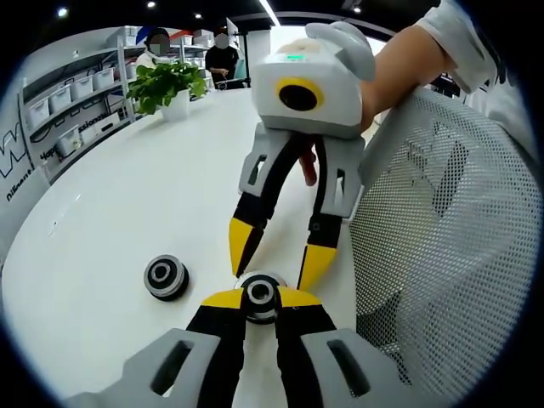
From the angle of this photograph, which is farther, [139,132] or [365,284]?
[139,132]

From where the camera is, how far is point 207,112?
2.153 ft

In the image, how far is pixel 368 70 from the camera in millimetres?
76

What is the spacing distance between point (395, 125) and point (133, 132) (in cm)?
98.6

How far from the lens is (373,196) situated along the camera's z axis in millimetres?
213

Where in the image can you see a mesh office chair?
(442, 221)

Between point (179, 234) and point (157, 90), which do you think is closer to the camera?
point (179, 234)

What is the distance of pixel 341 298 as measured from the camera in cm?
13.2

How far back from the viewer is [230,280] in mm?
149

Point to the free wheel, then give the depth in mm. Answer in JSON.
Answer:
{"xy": [166, 277], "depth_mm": 126}

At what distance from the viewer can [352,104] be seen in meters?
0.086

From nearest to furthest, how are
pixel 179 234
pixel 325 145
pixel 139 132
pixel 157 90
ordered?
pixel 325 145 → pixel 179 234 → pixel 157 90 → pixel 139 132

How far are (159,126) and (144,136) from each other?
108 millimetres

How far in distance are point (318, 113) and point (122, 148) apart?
698 mm

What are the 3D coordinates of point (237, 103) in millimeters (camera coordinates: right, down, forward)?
(-153, -512, 775)

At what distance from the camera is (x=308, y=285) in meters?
0.122

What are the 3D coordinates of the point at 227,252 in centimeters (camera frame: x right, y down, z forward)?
(-4.1, 4.5, 17.0)

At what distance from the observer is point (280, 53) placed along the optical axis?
77 mm

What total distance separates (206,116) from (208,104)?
31.2 cm
